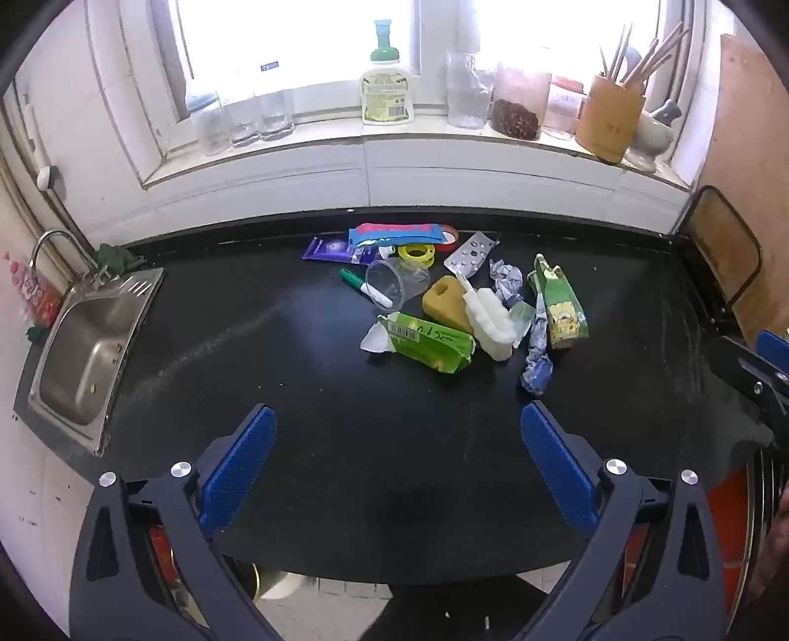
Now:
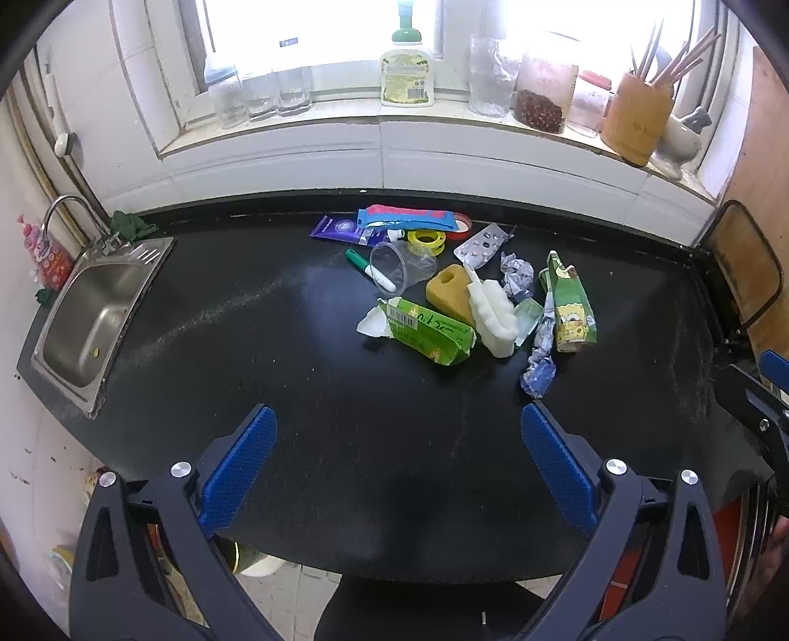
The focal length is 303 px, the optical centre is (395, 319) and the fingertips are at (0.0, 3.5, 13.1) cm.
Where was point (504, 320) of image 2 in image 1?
[501, 325]
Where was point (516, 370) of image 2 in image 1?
[515, 370]
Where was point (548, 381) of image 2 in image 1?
[547, 378]
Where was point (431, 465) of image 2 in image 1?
[443, 469]
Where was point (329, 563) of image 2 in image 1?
[339, 571]
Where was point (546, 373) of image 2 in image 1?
[544, 370]
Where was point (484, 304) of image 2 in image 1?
[480, 312]
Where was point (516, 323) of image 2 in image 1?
[513, 327]
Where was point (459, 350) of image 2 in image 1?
[462, 357]
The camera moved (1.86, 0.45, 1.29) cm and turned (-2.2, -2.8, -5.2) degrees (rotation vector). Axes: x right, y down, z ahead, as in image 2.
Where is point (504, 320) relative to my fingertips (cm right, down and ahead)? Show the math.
Same point in image 1: (501, 325)
Lens distortion: too large to triangulate
Estimated depth ≈ 28.6 cm
Right of the camera ≈ 10.7 cm
Down from the camera ≈ 0.0 cm
Offset = (right, down, depth) - fingertips = (10.7, 0.0, 28.6) - (0.0, 3.5, 13.1) = (10.7, -3.5, 15.5) cm
Would the fingertips close on that exact spot? no
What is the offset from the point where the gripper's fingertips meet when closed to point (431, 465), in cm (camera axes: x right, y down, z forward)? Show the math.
Same point in image 1: (443, 469)
Lens distortion: too large to triangulate
Estimated depth ≈ 28.5 cm
Right of the camera ≈ 3.7 cm
Down from the camera ≈ 15.0 cm
Offset = (right, down, depth) - fingertips = (3.7, 15.0, 28.5) - (0.0, 3.5, 13.1) = (3.7, 11.5, 15.4) cm
Would the fingertips close on that exact spot? no
